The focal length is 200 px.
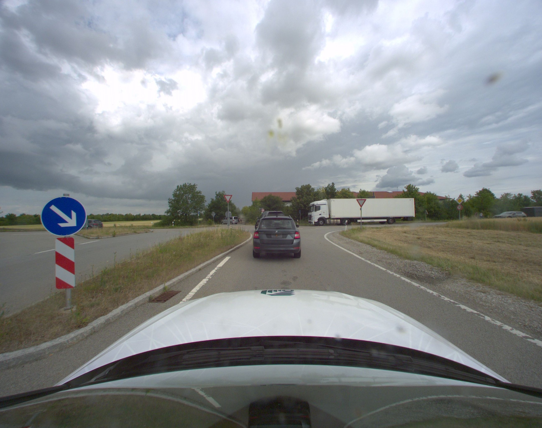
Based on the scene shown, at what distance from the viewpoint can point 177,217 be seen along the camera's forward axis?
39.9 metres

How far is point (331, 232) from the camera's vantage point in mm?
16181

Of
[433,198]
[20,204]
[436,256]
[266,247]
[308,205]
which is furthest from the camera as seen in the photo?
[433,198]

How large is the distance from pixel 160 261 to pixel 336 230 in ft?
51.3

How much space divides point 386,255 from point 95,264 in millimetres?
10032

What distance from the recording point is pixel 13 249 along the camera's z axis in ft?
34.2

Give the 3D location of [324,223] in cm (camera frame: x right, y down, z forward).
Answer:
(736, 157, 2995)

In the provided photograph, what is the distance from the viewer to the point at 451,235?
13390mm

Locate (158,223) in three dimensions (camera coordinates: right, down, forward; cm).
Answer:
(-2294, 202, 3988)

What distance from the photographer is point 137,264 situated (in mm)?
5509

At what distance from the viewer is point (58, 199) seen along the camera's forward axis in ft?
10.1

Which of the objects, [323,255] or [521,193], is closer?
[323,255]

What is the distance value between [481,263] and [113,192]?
32.1 ft

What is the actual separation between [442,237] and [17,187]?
17045 mm

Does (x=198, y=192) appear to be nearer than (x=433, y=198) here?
Yes

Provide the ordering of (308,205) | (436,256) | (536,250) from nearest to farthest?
1. (436,256)
2. (536,250)
3. (308,205)

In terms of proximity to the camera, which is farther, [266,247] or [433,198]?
[433,198]

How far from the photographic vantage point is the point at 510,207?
46.0m

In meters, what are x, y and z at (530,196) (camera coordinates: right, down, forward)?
(63.02, -3.87, 49.94)

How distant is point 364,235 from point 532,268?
323 inches

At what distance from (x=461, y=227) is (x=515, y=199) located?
5139 cm

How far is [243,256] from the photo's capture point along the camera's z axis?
7.10m

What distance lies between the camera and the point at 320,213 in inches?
1181
